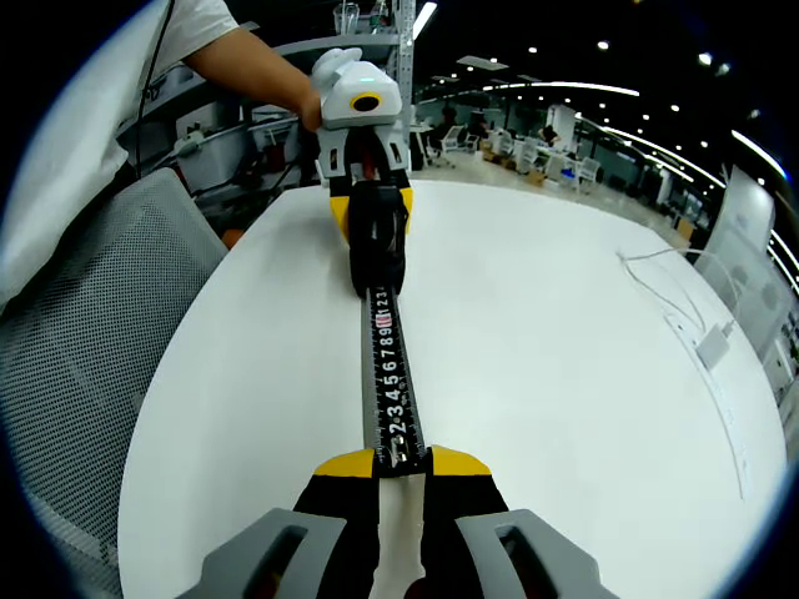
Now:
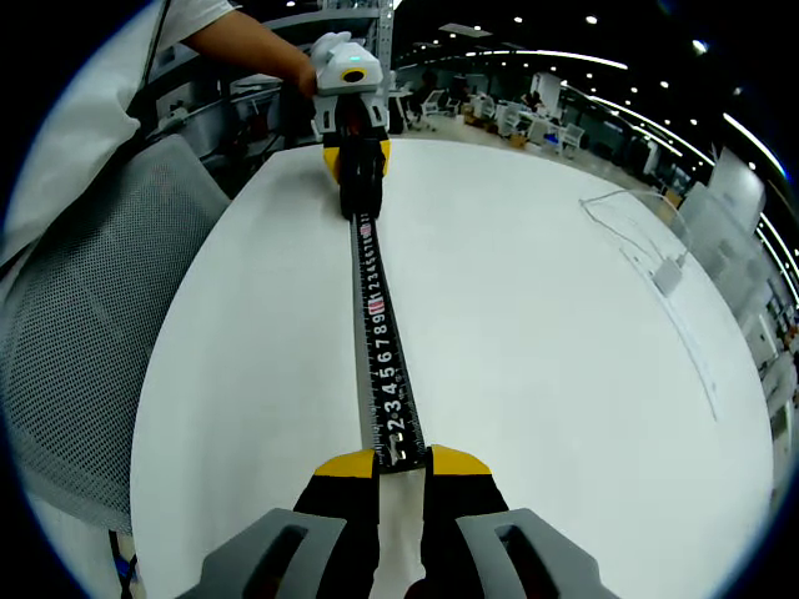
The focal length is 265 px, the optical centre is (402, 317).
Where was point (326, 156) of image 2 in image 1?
[333, 207]
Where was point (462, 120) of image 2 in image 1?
[481, 156]
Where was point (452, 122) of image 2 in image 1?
[471, 159]
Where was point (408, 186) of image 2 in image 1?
[431, 245]
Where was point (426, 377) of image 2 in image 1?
hidden
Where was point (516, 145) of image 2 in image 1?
[534, 182]
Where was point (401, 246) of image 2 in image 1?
[422, 338]
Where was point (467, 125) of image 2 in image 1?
[486, 161]
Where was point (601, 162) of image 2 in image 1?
[615, 195]
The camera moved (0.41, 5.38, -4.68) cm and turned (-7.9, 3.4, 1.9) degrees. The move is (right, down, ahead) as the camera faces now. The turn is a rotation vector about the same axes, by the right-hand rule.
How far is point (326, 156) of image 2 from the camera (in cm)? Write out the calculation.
Same point in image 1: (333, 207)
Lens distortion: too large to triangulate
Depth ≈ 28.6 cm
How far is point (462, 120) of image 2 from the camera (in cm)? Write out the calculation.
Same point in image 1: (481, 156)
Lens distortion: too large to triangulate
Depth ≈ 352.2 cm
